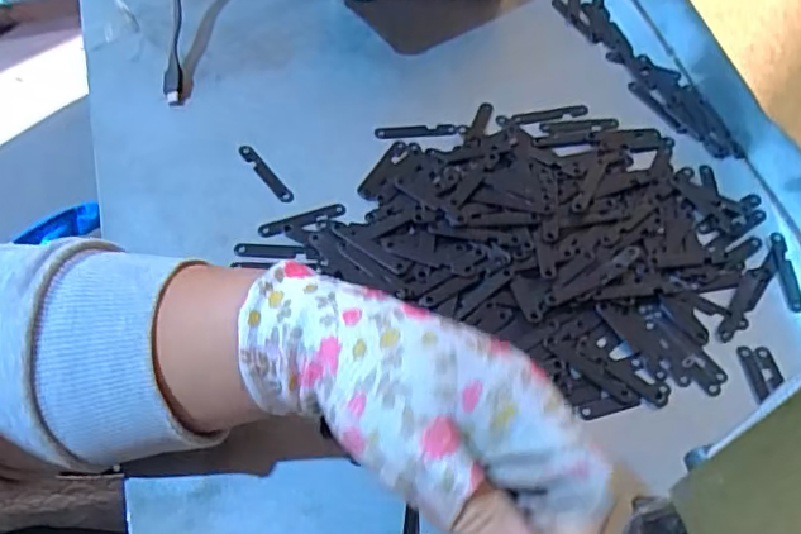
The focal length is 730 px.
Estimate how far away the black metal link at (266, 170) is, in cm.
43.6
